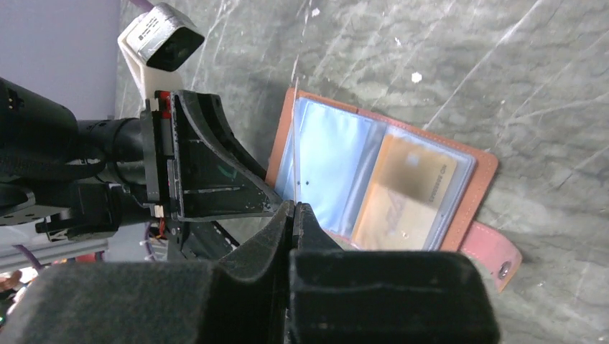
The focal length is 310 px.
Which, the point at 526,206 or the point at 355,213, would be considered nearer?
the point at 526,206

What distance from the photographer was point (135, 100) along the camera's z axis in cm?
56.3

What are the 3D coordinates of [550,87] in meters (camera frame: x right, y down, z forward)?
(0.125, -0.043, 0.160)

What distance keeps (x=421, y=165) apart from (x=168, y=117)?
18.5 cm

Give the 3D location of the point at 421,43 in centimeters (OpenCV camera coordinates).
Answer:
(7.3, -8.4, 20.5)

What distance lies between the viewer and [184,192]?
241mm

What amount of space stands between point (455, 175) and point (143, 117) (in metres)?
0.22

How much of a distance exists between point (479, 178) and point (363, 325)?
183 mm

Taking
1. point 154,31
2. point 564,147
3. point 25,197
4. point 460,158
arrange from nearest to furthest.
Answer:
point 564,147 → point 460,158 → point 154,31 → point 25,197

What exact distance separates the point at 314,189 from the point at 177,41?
0.15 metres

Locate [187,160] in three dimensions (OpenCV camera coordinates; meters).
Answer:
(-0.096, -0.008, 0.242)

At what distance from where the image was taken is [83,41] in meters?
0.58

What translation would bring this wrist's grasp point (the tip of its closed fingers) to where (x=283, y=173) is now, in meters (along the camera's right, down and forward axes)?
(-0.018, -0.016, 0.129)

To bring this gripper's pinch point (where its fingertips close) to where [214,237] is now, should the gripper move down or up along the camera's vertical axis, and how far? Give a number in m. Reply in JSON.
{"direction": "down", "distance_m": 0.067}

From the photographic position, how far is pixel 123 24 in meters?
0.58

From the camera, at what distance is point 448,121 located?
19.6 centimetres

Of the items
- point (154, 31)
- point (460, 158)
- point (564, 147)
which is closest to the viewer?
point (564, 147)

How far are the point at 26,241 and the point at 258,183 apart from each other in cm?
31.7

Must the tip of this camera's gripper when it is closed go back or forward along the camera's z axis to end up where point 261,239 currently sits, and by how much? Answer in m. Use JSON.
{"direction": "back", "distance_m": 0.052}

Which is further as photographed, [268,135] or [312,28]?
[268,135]

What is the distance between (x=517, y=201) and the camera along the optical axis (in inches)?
6.82

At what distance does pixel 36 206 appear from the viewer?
25.7 cm

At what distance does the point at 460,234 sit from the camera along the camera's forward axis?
193 mm

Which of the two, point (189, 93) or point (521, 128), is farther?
point (189, 93)

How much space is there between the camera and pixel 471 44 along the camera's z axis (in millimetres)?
184

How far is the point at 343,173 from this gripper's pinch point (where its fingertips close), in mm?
98

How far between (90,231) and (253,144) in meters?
0.25
